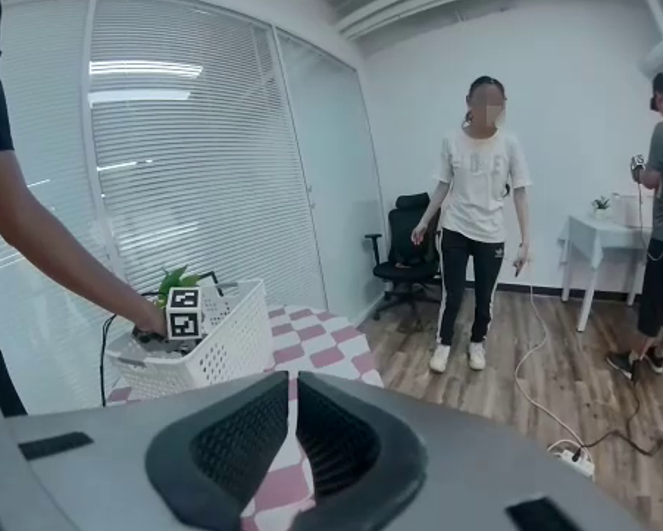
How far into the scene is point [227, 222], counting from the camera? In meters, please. 0.948
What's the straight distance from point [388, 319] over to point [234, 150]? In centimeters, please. 175.2
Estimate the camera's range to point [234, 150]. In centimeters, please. 95.4
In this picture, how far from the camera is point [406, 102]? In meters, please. 1.912
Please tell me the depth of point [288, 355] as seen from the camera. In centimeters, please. 58.6
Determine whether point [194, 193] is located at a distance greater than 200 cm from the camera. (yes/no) no
